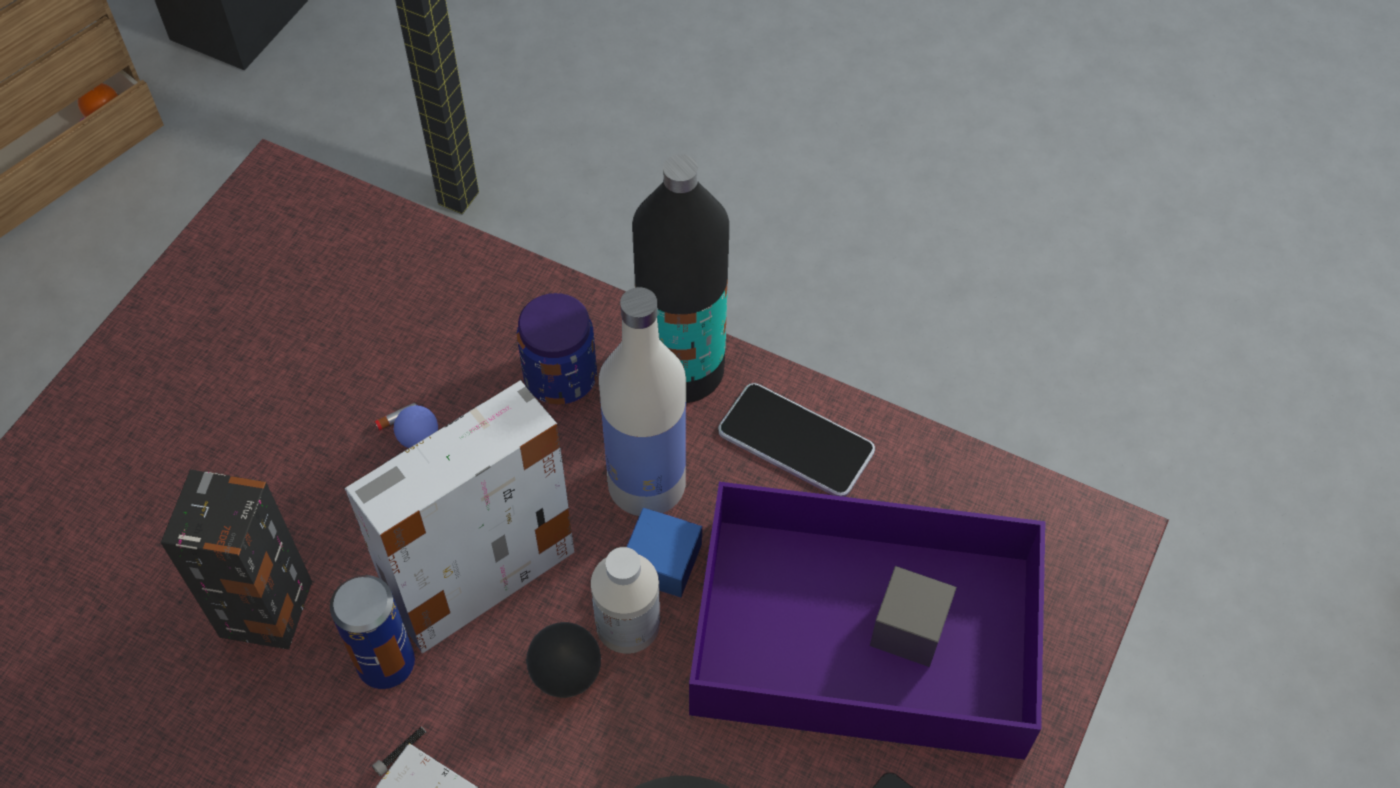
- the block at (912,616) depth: 1.40 metres
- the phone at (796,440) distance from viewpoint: 1.55 metres
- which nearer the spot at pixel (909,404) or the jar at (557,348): the jar at (557,348)
